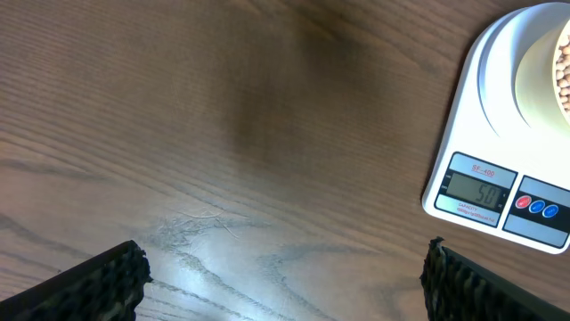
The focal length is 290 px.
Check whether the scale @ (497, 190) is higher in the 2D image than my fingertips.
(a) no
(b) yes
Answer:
b
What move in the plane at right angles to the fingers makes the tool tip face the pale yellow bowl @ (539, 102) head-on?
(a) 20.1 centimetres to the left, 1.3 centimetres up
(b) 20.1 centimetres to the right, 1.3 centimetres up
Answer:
b
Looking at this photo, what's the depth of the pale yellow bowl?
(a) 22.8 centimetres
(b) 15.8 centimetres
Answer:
a
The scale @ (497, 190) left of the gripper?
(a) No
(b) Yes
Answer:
a
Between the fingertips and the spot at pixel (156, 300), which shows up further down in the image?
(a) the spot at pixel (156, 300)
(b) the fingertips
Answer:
a
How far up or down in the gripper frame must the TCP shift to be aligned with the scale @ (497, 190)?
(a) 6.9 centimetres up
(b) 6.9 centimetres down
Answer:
b
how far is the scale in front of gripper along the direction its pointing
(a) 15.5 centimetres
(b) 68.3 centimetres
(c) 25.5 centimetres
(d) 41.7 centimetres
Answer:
a
